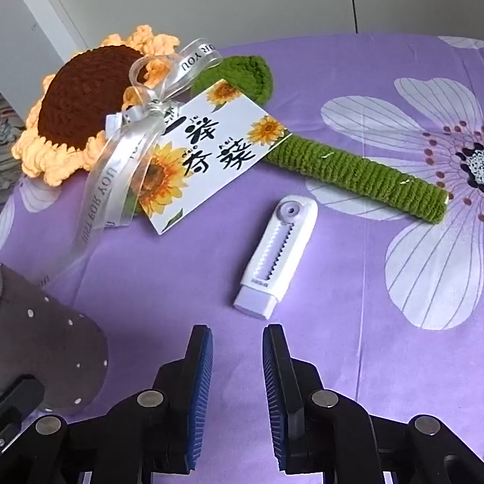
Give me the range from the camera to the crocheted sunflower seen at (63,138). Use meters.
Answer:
0.27
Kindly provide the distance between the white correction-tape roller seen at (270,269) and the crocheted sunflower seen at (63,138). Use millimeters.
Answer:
227
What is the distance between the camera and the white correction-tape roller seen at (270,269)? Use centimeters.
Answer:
18
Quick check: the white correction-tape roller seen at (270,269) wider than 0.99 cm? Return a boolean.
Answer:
true
